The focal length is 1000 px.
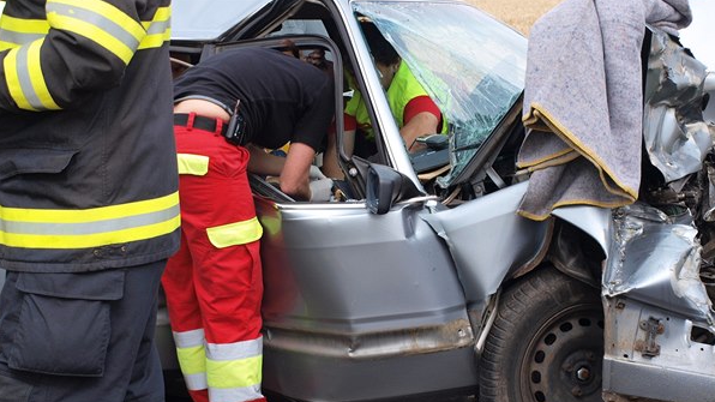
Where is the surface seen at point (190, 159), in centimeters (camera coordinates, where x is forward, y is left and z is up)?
(323, 54, 14)

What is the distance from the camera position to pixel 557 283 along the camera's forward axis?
10.6 feet

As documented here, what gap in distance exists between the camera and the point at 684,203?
139 inches

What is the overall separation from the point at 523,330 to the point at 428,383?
354mm

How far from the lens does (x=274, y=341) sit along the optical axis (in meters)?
3.34

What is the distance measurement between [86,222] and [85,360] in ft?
1.03

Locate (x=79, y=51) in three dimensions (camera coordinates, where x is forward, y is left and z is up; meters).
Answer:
(2.15, 0.60, 0.32)

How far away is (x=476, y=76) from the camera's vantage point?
3.72 m

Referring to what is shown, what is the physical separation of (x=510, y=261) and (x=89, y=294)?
1.42 metres

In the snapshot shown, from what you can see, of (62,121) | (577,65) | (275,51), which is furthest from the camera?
(275,51)

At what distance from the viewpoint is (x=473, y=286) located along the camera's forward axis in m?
3.17

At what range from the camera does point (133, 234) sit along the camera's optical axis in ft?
7.68

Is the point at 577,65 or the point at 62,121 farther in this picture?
the point at 577,65

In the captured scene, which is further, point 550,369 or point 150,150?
point 550,369

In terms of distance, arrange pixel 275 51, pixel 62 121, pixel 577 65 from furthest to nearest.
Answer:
pixel 275 51, pixel 577 65, pixel 62 121

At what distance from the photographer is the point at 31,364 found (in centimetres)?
226

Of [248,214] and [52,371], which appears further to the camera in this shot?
[248,214]

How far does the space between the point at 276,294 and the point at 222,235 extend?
0.28 metres

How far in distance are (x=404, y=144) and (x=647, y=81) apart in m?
0.81

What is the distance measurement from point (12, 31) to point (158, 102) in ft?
1.20

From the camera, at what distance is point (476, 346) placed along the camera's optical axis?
3210mm

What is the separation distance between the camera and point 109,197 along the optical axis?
7.54 feet

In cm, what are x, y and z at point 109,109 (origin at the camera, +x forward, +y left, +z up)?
(230, 57, 21)
